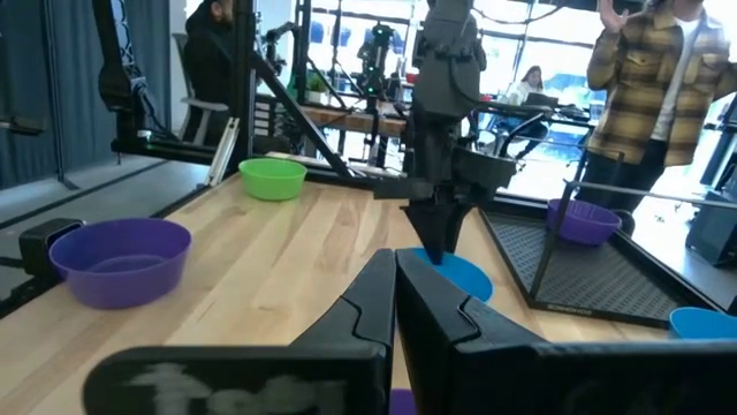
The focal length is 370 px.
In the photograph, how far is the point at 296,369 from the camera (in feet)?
0.109

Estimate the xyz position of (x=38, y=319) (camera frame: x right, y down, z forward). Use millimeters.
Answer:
(-283, 99, 319)

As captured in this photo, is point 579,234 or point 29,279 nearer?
point 29,279

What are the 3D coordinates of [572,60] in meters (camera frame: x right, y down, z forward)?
(2.062, -1.450, 3.709)

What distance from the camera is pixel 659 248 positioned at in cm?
299.6

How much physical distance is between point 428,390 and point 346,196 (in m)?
0.646

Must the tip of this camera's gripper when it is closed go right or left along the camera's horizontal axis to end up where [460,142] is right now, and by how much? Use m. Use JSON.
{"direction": "right", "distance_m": 0.094}

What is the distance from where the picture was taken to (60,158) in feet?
8.785

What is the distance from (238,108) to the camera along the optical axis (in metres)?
0.739

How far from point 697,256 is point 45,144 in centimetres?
498.5

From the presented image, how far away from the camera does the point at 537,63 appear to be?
3750 millimetres

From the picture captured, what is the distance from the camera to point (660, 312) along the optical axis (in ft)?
1.498

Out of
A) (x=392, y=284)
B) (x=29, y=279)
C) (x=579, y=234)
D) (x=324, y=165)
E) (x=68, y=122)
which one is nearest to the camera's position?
(x=392, y=284)

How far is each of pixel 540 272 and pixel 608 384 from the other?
0.435m

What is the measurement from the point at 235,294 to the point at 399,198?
0.643 feet

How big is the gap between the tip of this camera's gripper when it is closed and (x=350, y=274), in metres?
0.355

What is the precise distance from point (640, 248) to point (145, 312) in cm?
71.3

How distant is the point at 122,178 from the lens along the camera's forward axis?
9.561 feet

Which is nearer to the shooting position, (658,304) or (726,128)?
(658,304)

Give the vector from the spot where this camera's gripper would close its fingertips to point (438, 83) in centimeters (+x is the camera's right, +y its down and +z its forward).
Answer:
(5.7, -13.4, 24.6)

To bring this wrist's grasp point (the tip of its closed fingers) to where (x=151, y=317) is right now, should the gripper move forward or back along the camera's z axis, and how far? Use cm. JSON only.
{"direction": "forward", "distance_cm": 23.1}

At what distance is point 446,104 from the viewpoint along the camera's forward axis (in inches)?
13.99

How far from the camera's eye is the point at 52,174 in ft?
8.757

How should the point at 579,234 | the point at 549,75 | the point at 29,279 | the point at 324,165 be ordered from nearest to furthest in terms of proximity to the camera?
the point at 29,279, the point at 579,234, the point at 324,165, the point at 549,75

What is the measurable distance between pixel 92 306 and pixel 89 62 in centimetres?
328.0

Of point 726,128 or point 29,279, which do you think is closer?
point 29,279

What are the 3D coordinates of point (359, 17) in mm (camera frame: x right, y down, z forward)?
(-60, -1590, 3157)
